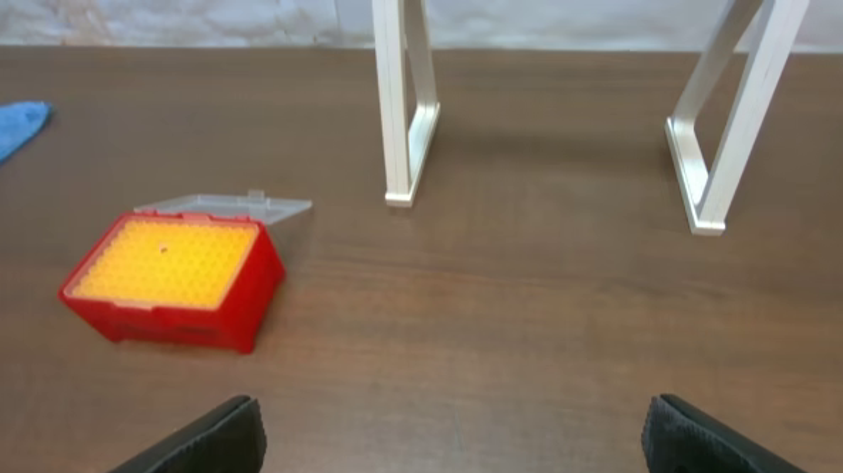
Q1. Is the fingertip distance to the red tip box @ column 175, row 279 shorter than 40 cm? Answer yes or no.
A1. yes

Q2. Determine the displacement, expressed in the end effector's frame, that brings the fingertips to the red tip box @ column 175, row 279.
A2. 20.2 cm left, 9.6 cm down, 20.8 cm forward

